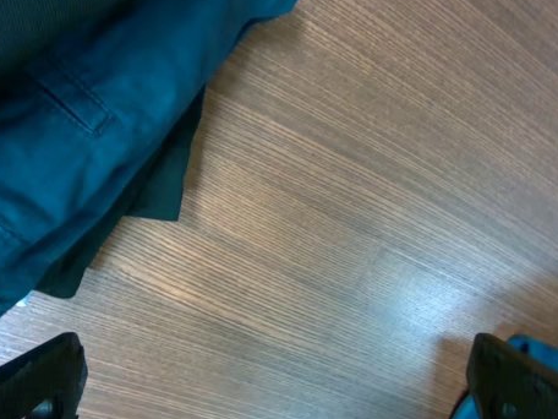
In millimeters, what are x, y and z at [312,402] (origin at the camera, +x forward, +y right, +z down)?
(306, 26, 150)

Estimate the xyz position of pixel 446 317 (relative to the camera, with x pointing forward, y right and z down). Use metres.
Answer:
(0.324, 0.137, 0.089)

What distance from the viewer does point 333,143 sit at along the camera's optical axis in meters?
0.275

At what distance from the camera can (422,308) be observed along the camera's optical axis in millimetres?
317

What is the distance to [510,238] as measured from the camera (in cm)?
32.8

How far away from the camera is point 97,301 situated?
253 millimetres

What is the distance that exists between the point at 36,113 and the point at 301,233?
0.571 feet

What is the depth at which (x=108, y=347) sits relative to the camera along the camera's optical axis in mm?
260

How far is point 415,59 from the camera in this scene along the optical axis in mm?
280

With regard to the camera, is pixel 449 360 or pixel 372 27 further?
pixel 449 360

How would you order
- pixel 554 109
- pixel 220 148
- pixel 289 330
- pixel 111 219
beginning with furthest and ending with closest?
pixel 554 109
pixel 289 330
pixel 220 148
pixel 111 219

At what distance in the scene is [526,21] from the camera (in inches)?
11.71

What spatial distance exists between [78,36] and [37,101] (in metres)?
0.033

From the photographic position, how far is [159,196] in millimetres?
222

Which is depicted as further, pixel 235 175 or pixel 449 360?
pixel 449 360

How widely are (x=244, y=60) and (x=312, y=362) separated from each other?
0.723ft

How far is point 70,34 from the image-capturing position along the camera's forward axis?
167mm

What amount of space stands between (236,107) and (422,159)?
0.142 meters

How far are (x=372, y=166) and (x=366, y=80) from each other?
0.195ft

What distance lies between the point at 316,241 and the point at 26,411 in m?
0.223

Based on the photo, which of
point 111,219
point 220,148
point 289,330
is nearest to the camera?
point 111,219

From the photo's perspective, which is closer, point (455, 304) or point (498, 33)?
point (498, 33)

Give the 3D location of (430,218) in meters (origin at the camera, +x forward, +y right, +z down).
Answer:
(0.305, 0.116, 0.007)
